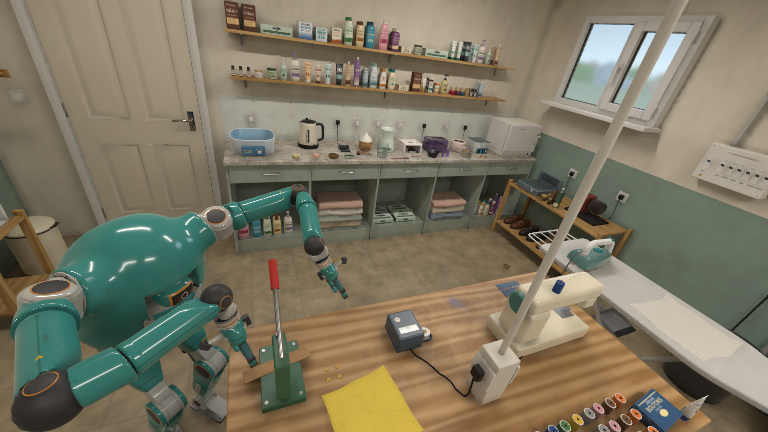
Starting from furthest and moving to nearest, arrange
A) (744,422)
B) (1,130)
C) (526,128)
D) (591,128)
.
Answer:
(526,128) > (591,128) > (1,130) > (744,422)

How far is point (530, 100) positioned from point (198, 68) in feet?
10.494

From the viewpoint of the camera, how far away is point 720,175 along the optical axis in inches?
77.96

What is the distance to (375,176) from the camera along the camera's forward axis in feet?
8.758

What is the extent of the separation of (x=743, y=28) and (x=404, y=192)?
273.9cm

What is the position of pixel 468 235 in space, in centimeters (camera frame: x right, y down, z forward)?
(93.5, 21.6, 336.8)

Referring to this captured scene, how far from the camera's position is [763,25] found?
182.5 cm

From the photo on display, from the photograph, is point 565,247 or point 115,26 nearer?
point 565,247

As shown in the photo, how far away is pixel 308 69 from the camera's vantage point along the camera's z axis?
240.6 cm

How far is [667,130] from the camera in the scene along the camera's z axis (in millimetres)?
2285

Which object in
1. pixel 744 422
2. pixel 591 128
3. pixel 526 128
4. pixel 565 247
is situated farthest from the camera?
pixel 526 128

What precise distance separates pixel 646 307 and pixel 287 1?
2.880 metres

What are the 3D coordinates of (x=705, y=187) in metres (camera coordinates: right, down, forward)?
(2.234, -0.198, 2.115)

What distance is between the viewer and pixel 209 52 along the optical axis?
7.361ft

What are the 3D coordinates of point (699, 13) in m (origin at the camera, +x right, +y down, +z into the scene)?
(2.152, -1.381, 2.077)

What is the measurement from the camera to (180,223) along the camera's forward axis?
1005 mm

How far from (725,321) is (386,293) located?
7.663 ft

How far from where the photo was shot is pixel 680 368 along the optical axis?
6.577ft

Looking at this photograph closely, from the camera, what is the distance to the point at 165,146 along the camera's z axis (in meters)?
2.364

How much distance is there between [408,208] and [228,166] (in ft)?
5.899

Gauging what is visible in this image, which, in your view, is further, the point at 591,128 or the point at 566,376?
the point at 591,128

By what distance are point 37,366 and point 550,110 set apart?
12.388 feet

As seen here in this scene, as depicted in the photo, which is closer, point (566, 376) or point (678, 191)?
point (566, 376)
